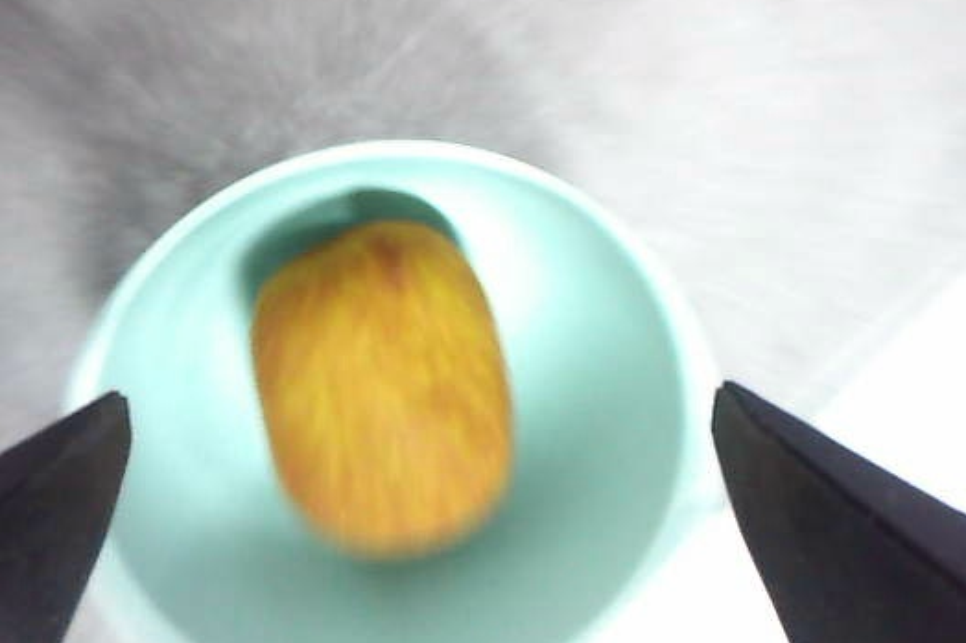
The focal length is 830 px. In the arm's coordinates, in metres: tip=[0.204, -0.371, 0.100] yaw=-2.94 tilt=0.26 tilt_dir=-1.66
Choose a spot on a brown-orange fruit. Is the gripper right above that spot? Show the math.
Brown-orange fruit: pixel (380, 369)
Spot straight below the gripper: (413, 333)
Offset right in the image ≈ -0.007 m
Offset up in the image ≈ -0.007 m
Image right, in the arm's axes = (cos(yaw), sin(yaw)) = (cos(-2.94), sin(-2.94)) = (-0.980, -0.200)
Image up, in the arm's axes = (-sin(yaw), cos(yaw)) = (0.200, -0.980)
Move = offset right × image right + offset up × image up = -0.007 × (-0.980, -0.200) + (-0.007) × (0.200, -0.980) = (0.005, 0.008) m
Target = tip + move = (0.204, -0.371) + (0.005, 0.008) = (0.209, -0.363) m
Distance to move = √(0.005² + 0.008²) = 0.009 m
Lined up (within 0.02 m)? 0.009 < 0.02, so yes
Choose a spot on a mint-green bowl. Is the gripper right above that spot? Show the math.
Mint-green bowl: pixel (212, 562)
Spot straight below the gripper: (413, 333)
Offset right in the image ≈ -0.043 m
Offset up in the image ≈ -0.052 m
Image right, in the arm's axes = (cos(yaw), sin(yaw)) = (cos(-2.94), sin(-2.94)) = (-0.980, -0.200)
Image up, in the arm's axes = (-sin(yaw), cos(yaw)) = (0.200, -0.980)
Move = offset right × image right + offset up × image up = -0.043 × (-0.980, -0.200) + (-0.052) × (0.200, -0.980) = (0.032, 0.060) m
Target = tip + move = (0.204, -0.371) + (0.032, 0.060) = (0.236, -0.311) m
Distance to move = √(0.032² + 0.060²) = 0.068 m
Lined up (within 0.02 m)? 0.068 ≥ 0.02, so no
